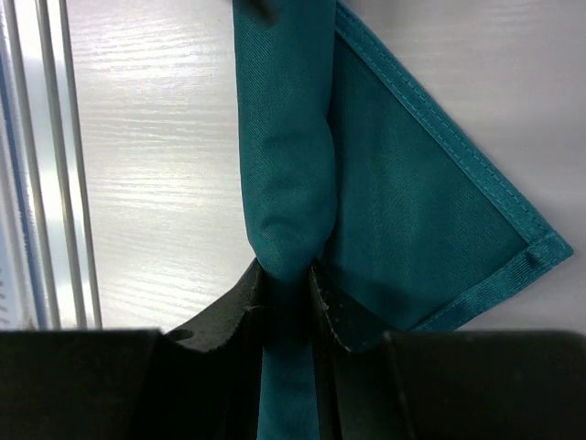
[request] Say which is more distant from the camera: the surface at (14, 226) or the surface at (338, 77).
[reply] the surface at (14, 226)
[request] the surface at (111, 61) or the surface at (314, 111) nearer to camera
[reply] the surface at (314, 111)
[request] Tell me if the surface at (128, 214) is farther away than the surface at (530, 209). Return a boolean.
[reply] true
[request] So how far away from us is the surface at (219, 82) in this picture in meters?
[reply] 0.156 m
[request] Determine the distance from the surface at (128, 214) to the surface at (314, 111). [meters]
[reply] 0.129 m
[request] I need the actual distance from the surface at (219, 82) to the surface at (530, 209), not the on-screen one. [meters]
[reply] 0.129 m
